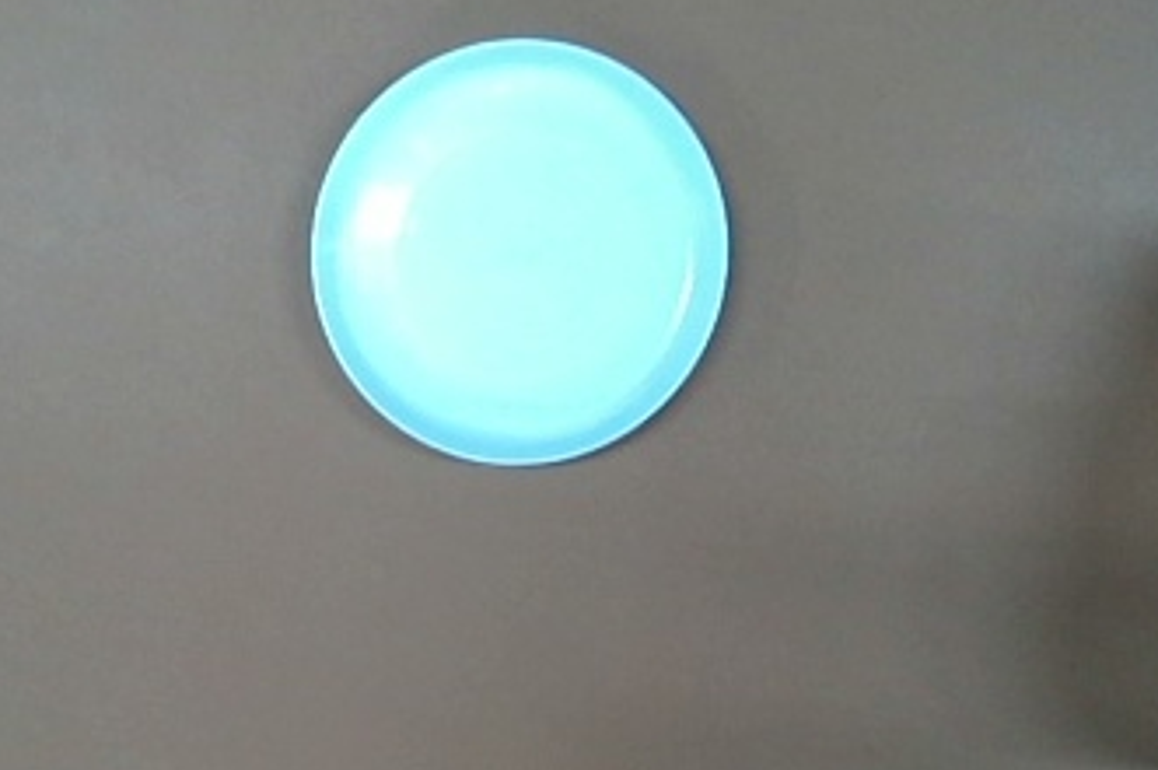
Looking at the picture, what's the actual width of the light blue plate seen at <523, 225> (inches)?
Maybe 7 in.
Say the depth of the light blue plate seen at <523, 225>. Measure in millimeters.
Close to 613 mm.
